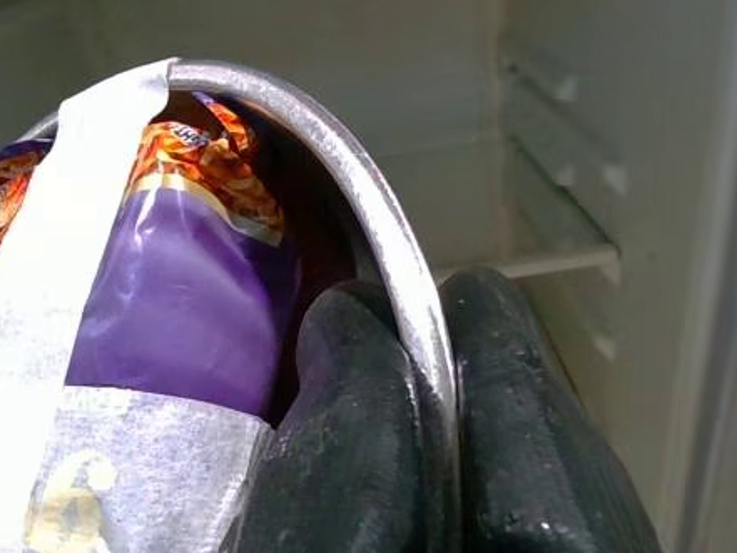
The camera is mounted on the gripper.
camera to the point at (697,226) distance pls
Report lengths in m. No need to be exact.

0.30

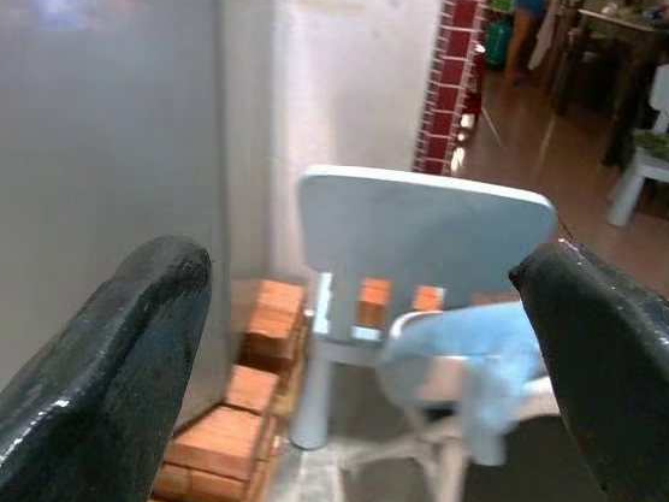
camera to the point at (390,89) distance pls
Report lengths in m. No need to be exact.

0.93

